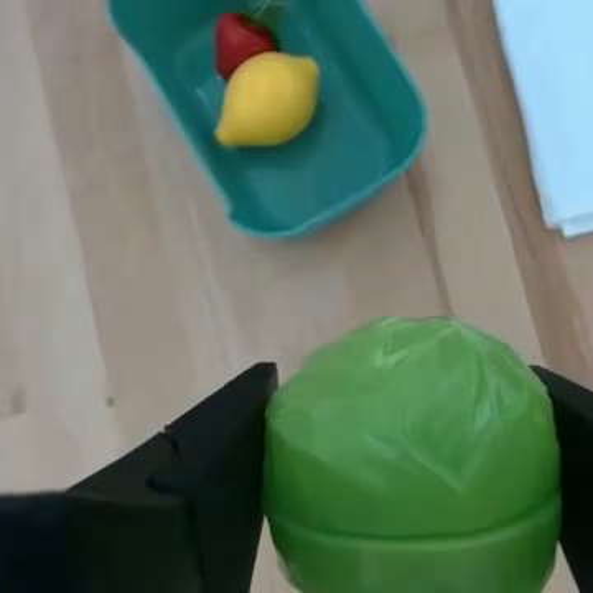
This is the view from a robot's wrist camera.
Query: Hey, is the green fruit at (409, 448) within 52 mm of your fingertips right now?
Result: Yep
